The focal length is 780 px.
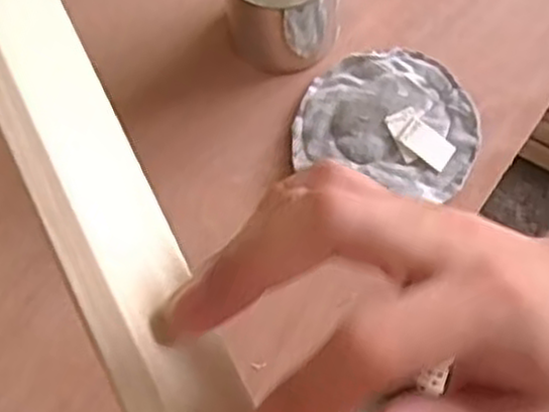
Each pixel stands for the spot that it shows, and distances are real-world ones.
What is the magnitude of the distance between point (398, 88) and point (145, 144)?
0.224 metres

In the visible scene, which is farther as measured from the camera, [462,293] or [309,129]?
[309,129]

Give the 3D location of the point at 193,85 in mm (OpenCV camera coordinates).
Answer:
(-72, -108, 690)

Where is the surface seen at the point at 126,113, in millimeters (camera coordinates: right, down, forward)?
(-129, -82, 681)

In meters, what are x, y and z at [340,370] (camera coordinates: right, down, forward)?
(0.017, 0.042, 0.204)

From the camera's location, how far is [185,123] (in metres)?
0.680

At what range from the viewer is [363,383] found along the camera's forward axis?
20.2 centimetres

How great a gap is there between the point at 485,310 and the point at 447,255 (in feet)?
0.062

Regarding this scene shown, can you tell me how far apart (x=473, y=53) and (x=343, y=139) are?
5.80 inches

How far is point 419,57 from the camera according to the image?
68.2 centimetres

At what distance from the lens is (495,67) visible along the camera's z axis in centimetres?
68.0

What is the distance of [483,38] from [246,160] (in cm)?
24.3

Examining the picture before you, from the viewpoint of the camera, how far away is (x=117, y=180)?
0.266 m

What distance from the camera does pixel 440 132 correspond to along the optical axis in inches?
25.80

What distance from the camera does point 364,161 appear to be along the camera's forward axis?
0.644 meters

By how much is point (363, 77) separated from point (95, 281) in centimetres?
48.2

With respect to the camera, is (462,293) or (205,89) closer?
(462,293)

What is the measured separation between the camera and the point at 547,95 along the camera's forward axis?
66.9 centimetres

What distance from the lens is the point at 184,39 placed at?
0.699 metres

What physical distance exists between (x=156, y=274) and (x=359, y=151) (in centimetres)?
41.5
